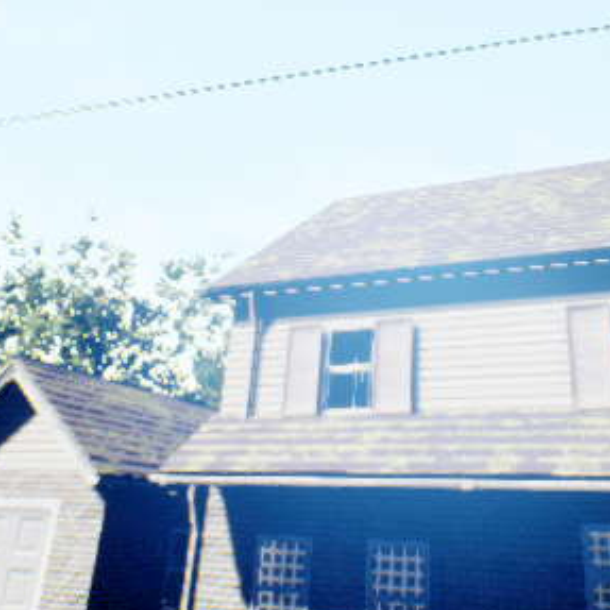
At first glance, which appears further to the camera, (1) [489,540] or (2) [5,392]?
(2) [5,392]

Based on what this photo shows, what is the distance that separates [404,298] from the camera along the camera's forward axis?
39.8 ft

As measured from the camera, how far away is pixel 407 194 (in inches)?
716

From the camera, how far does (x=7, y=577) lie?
14595 millimetres

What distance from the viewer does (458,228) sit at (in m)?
13.6

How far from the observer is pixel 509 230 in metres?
12.5

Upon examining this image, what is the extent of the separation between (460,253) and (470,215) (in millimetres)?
2742

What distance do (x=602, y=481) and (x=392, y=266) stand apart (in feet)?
16.9

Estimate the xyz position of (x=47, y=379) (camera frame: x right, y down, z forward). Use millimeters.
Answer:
(-5272, 1403, 15384)

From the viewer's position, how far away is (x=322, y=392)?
12.4 metres

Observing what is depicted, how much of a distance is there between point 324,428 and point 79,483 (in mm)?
5481

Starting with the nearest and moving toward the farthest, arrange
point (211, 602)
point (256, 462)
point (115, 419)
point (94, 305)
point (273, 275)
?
1. point (256, 462)
2. point (211, 602)
3. point (273, 275)
4. point (115, 419)
5. point (94, 305)

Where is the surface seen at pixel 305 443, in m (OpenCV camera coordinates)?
(0.09, 2.14, 11.50)

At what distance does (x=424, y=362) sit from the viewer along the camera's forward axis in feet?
38.1

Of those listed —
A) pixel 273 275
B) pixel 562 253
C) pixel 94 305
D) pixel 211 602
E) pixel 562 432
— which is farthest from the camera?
pixel 94 305

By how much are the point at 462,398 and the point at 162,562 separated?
304 inches

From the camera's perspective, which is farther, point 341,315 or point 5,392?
point 5,392

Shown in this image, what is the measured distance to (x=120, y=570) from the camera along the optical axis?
14.2 meters

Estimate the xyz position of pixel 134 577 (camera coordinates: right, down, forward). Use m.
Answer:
(-3.16, 5.12, 14.55)

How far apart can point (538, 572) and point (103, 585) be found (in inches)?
318

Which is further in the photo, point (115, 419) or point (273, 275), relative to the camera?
point (115, 419)

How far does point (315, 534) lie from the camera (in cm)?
1173

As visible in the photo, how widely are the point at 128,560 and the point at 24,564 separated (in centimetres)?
194
